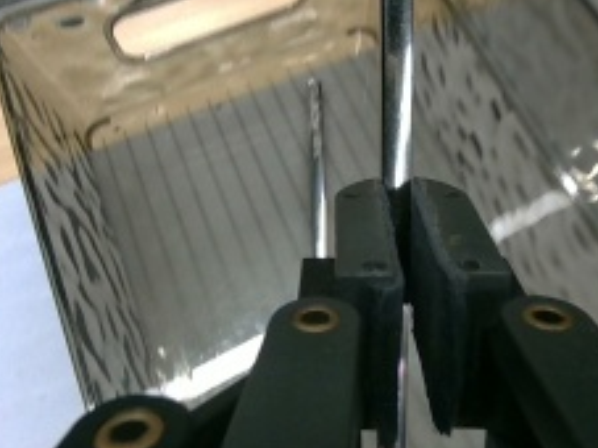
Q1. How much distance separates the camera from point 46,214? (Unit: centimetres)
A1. 18 centimetres.

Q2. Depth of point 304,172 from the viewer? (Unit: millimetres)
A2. 258 millimetres.

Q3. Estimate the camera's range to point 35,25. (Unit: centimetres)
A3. 21 centimetres.

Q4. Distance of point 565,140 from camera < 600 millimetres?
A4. Yes.

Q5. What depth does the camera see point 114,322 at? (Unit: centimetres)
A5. 21 centimetres.

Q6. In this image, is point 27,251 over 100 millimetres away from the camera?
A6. Yes.

